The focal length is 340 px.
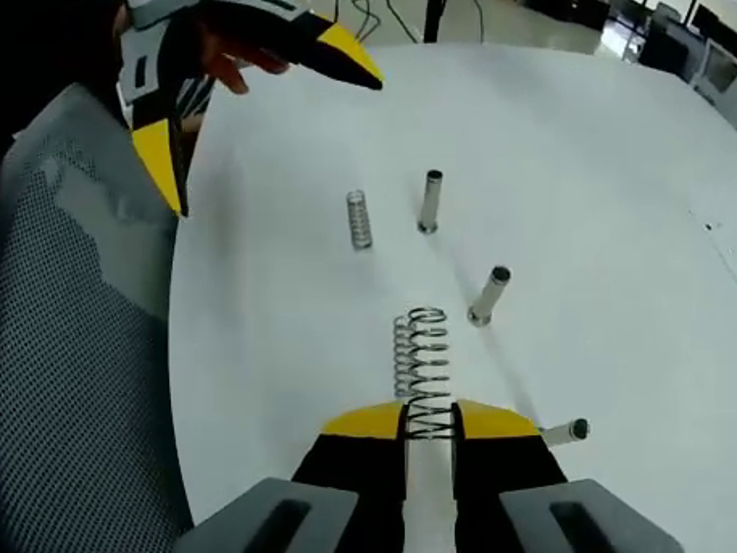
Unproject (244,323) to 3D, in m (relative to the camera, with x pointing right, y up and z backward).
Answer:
(-0.091, -0.034, -0.238)

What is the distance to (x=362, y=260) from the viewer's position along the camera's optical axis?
261 millimetres

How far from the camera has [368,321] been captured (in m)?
0.235

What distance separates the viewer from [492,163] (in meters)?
0.317

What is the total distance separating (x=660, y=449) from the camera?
16.1cm

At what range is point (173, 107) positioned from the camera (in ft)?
0.448

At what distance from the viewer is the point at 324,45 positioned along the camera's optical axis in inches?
6.18

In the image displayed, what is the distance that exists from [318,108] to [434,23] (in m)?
0.539

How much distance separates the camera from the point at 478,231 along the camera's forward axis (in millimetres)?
272

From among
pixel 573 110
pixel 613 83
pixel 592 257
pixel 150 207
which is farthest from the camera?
pixel 613 83

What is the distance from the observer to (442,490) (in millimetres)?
173

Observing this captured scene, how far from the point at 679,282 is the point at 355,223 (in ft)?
1.044

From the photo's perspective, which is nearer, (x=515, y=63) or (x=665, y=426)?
(x=665, y=426)

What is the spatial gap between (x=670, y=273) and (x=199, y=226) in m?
0.454

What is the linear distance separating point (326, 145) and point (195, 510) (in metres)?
0.344

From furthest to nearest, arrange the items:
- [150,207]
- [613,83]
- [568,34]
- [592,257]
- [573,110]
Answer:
[568,34] → [613,83] → [573,110] → [150,207] → [592,257]

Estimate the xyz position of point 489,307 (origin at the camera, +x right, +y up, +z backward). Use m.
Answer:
(0.076, -0.020, -0.208)

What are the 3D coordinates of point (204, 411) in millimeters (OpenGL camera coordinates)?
(-115, -93, -204)

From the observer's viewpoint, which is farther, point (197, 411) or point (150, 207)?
point (150, 207)

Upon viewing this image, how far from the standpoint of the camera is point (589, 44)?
2.769 metres

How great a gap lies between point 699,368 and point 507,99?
0.401m

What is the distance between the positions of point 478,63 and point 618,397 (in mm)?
511

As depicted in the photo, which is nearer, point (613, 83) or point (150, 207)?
point (150, 207)
